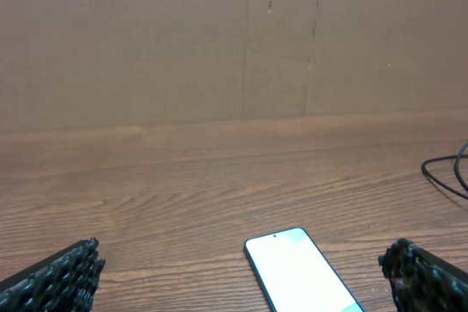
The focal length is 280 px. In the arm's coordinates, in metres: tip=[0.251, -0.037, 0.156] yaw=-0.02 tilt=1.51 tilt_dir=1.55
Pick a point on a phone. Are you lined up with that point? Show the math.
Phone: at (301, 282)
Spot straight below the gripper: below the picture
Gap right in the picture ≈ 0.071 m
Gap up in the picture ≈ 0.108 m
Picture right, in the arm's axes = (cos(yaw), sin(yaw)) = (cos(-0.02), sin(-0.02)) = (1.000, -0.020)
Picture up, in the arm's axes = (-sin(yaw), cos(yaw)) = (0.020, 1.000)
Move = gap right · picture right + gap up · picture up = 0.071 · (1.000, -0.020) + 0.108 · (0.020, 1.000) = (0.073, 0.107) m
New position = tip + move = (0.251, -0.037) + (0.073, 0.107) = (0.324, 0.070) m
Distance to move = √(0.073² + 0.107²) = 0.130 m
Lined up (within 0.02 m)? 0.130 ≥ 0.02, so no
